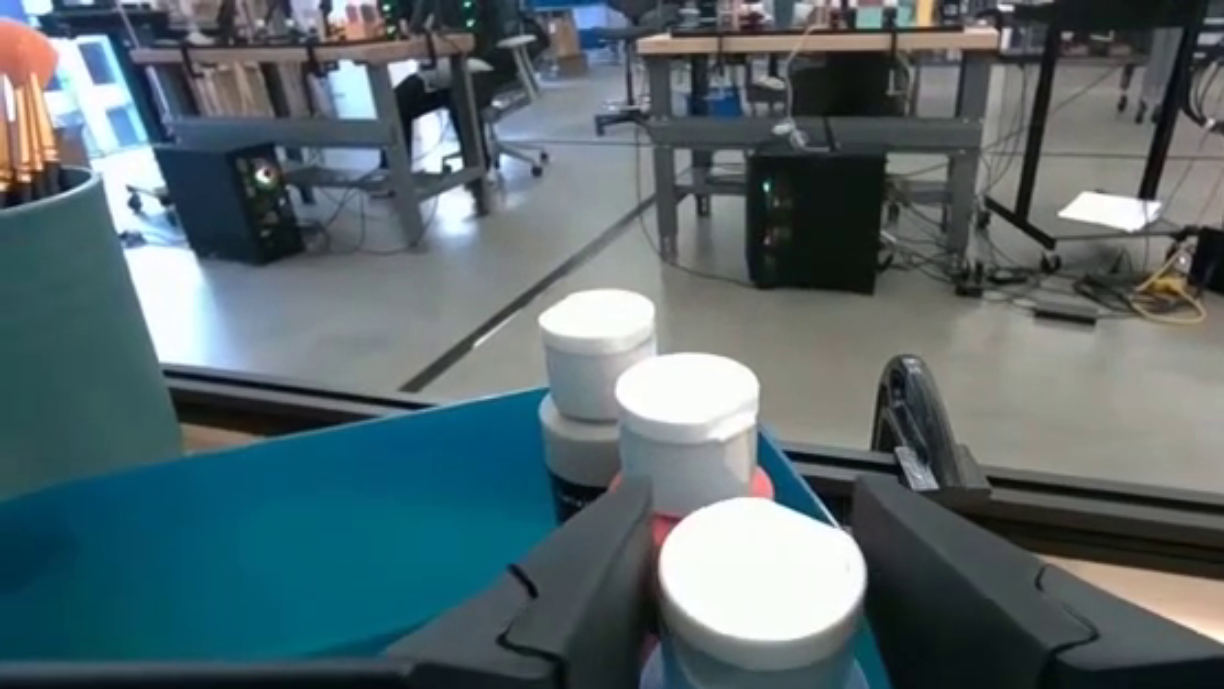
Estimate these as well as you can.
In reality, the white cap at <760, 573> is 0.025 meters wide.
